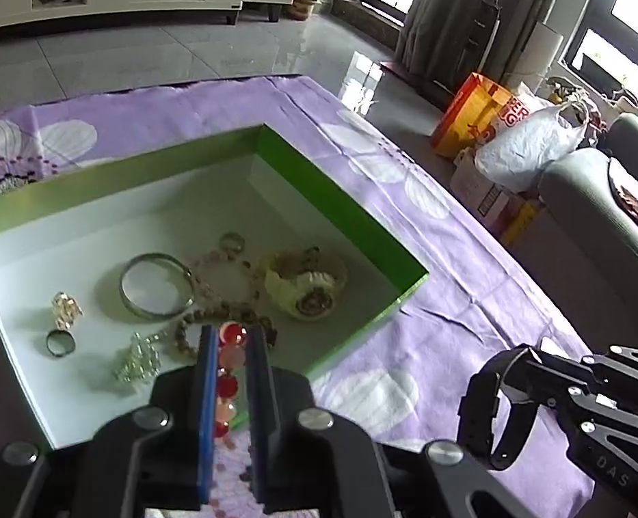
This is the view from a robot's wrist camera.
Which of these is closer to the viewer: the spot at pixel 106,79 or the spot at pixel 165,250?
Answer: the spot at pixel 165,250
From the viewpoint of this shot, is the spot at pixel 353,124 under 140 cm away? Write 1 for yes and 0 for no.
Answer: 1
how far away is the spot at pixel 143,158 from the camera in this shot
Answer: 29.6 cm
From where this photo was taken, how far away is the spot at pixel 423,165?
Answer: 154.3 cm
